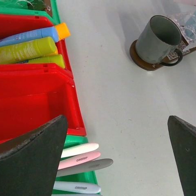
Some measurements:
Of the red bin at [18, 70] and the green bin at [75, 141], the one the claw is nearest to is the green bin.
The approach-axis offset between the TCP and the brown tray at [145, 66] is 10.9 inches.
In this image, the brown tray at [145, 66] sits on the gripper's right.
